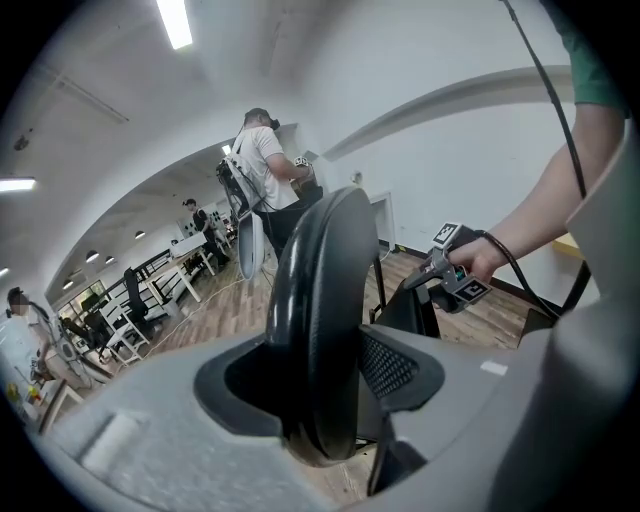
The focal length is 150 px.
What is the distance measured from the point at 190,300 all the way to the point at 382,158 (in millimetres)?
3839

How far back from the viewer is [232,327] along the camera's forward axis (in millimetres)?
1432

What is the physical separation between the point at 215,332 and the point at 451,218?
8.772 ft

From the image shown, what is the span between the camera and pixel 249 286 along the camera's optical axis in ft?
7.18

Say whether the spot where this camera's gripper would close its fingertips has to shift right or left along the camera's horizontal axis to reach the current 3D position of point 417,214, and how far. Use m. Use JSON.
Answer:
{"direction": "right", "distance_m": 1.030}

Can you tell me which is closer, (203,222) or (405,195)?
(405,195)

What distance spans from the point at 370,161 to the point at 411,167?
589 millimetres

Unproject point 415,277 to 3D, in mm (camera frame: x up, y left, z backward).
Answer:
(-56, -229, -320)

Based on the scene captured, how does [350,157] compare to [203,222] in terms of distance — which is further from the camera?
[203,222]

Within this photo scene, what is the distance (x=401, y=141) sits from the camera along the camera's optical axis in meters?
1.16

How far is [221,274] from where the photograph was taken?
3053 mm

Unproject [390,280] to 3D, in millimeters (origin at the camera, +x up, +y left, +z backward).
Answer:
(-270, -724, -1428)

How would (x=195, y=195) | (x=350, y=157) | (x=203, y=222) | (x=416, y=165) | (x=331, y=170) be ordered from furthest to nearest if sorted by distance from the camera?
1. (x=195, y=195)
2. (x=203, y=222)
3. (x=331, y=170)
4. (x=350, y=157)
5. (x=416, y=165)

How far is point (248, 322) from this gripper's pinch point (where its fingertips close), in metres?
1.70

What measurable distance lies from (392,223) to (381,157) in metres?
0.80

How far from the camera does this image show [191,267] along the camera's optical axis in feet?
10.95

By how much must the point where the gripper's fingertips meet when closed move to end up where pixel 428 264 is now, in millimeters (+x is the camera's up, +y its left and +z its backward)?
(30, -233, -178)

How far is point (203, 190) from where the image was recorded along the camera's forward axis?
4.62m

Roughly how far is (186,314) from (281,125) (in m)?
3.48

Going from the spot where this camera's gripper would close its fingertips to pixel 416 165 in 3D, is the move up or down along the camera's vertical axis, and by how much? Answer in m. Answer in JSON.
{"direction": "up", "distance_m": 0.891}

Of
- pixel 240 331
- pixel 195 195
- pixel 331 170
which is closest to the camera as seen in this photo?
pixel 240 331

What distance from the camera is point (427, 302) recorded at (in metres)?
0.29

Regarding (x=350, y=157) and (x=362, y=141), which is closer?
(x=362, y=141)

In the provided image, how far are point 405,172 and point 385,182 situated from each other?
316 millimetres

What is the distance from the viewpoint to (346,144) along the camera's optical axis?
1833 mm

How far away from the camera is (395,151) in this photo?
1281 millimetres

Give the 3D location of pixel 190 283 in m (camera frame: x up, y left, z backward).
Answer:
(-0.772, 3.345, -3.186)
